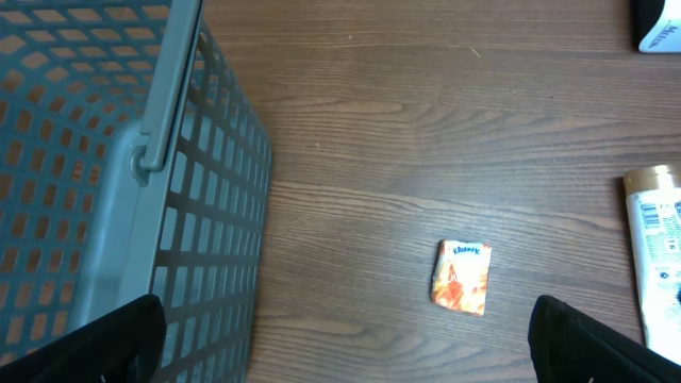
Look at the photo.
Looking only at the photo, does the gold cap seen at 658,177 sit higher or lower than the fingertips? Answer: higher
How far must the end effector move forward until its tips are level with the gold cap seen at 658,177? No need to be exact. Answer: approximately 26 cm
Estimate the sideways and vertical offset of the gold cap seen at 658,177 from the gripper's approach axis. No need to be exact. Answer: right 34 cm, down 7 cm
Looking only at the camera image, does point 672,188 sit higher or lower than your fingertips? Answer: higher
